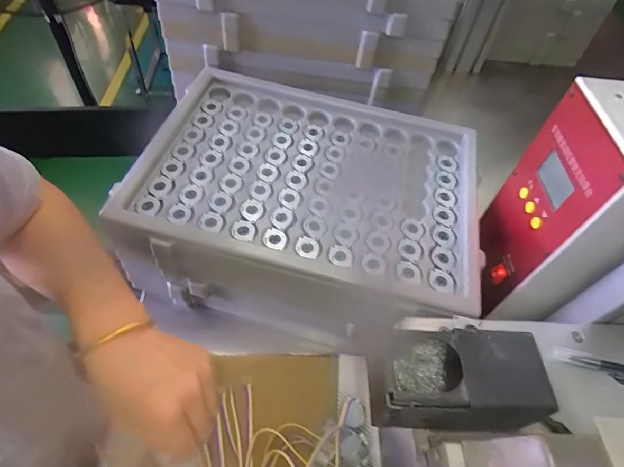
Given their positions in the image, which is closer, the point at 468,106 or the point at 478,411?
the point at 478,411

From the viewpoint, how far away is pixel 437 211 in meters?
0.465

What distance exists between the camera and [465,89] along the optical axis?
936 millimetres

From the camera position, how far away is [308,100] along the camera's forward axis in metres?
0.549

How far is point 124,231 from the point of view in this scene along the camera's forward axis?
1.348 feet

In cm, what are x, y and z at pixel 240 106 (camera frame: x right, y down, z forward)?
(-9.9, -17.5, 53.5)

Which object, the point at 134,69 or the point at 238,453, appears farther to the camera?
the point at 134,69

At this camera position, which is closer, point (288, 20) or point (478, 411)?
point (478, 411)

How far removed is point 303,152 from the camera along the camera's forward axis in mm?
498

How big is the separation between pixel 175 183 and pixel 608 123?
41.9cm

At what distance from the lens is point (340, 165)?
49.7cm

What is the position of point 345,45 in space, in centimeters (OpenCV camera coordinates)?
(4.7, -26.5, 54.8)

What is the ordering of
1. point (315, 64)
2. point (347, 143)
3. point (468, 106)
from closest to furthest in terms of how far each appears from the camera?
point (347, 143), point (315, 64), point (468, 106)

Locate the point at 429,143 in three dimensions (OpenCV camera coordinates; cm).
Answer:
(16.5, -12.7, 54.6)

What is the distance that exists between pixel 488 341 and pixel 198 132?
0.407 meters

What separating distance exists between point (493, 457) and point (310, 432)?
0.636ft

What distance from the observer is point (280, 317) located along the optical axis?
48.5 cm

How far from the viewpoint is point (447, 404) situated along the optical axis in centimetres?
25.1

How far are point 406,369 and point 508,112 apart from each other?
82.8 centimetres

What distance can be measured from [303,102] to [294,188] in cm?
15.8

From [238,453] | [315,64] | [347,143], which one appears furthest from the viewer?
[315,64]

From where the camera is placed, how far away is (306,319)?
0.465 metres

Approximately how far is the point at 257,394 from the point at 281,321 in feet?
0.355
